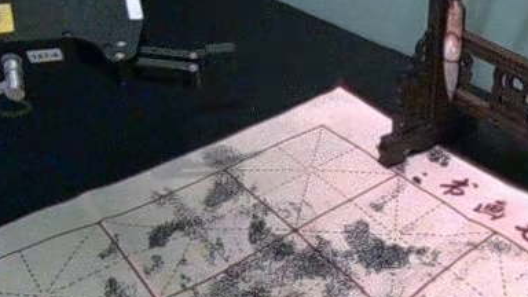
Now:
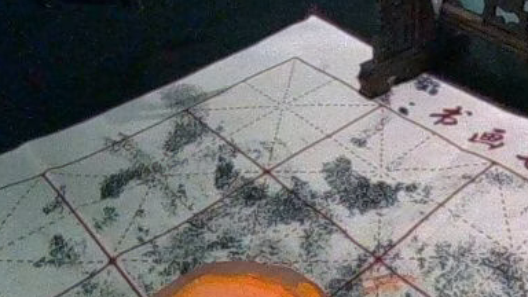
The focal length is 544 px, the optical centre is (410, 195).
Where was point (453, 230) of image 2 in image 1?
[456, 291]
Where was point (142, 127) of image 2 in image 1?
[185, 183]
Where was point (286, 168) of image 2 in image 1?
[312, 228]
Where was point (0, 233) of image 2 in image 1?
[62, 273]
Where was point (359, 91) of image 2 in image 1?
[378, 160]
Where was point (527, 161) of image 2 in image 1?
[524, 232]
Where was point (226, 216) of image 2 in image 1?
[258, 269]
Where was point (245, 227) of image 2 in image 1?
[274, 279]
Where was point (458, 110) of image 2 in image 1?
[465, 182]
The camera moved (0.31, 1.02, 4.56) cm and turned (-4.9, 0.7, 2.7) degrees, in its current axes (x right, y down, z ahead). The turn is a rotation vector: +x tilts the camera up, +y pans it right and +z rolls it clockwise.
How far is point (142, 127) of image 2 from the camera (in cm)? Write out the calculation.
Same point in image 1: (185, 183)
Lens distortion: small
Corrected for the turn = (185, 183) rotated by (4.9, -0.7, -2.7) degrees = (175, 147)
Parallax in x = 175 - 142 = 33 px
Pixels from centre = 175 - 410 = -235 px
Depth = (focal length · move right - pixels from centre · move ahead) / parallax = (544 · 0.31 - (-235) · 4.56) / 33 = (168.64 - (-1071.6)) / 33 = 1240.24 / 33 = 37.6 cm
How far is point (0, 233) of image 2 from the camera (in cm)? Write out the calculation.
Same point in image 1: (62, 273)
Lens distortion: small
Corrected for the turn = (62, 273) rotated by (4.9, -0.7, -2.7) degrees = (59, 243)
Parallax in x = 59 - 0 = 59 px
Pixels from centre = 59 - 410 = -351 px
Depth = (focal length · move right - pixels from centre · move ahead) / parallax = (544 · 0.31 - (-351) · 4.56) / 59 = (168.64 - (-1600.56)) / 59 = 1769.2 / 59 = 30.0 cm
